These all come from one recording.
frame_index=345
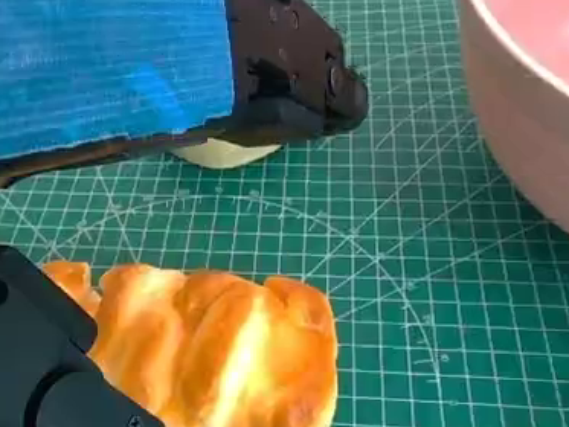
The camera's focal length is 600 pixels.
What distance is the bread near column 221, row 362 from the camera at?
It's roughly 158 millimetres from the lens.
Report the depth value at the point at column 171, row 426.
About 157 millimetres from the camera.
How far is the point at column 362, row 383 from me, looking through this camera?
It's 209 millimetres away.
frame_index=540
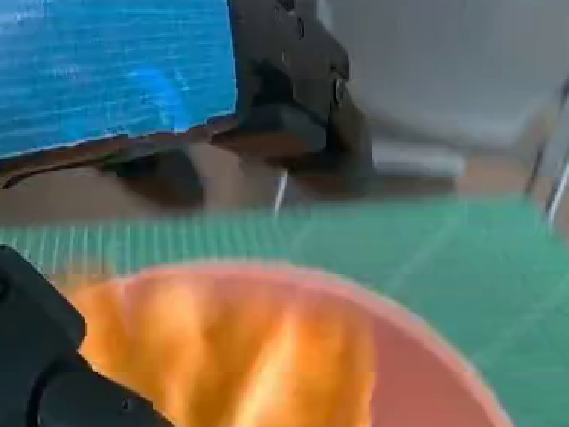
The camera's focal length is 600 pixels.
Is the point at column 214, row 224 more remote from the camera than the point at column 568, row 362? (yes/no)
yes
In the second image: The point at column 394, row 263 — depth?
The point at column 394, row 263 sits about 437 millimetres away.
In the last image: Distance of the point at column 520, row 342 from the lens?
386 millimetres, roughly.
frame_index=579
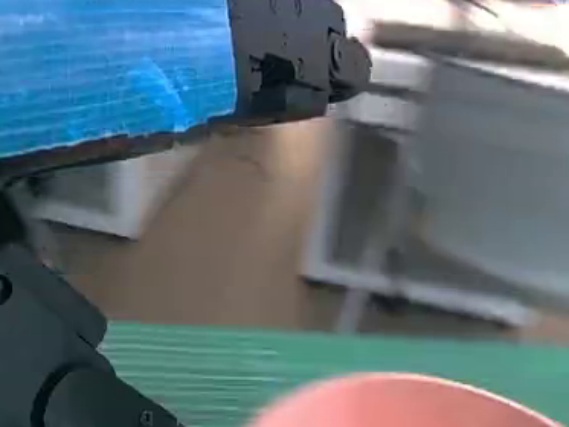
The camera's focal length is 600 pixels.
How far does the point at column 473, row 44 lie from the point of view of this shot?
Roughly 1094 millimetres.
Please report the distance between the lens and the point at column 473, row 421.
Somewhere near 323 millimetres.
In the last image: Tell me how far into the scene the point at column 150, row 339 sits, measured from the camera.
468 millimetres from the camera.
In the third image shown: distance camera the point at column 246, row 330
Looks like 497 millimetres.
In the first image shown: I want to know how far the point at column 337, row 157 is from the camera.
Maybe 276 millimetres.
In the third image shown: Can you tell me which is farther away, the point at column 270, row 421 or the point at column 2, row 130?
The point at column 270, row 421.
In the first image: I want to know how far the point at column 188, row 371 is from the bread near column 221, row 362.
~10 millimetres
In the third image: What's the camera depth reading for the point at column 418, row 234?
Close to 1146 millimetres.
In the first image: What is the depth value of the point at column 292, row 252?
244 millimetres, roughly.
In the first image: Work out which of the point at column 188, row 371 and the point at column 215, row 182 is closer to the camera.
Should be the point at column 188, row 371.
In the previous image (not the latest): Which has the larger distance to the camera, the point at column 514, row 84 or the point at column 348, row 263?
I'd go with the point at column 514, row 84.
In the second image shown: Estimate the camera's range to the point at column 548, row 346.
Its depth is about 386 millimetres.
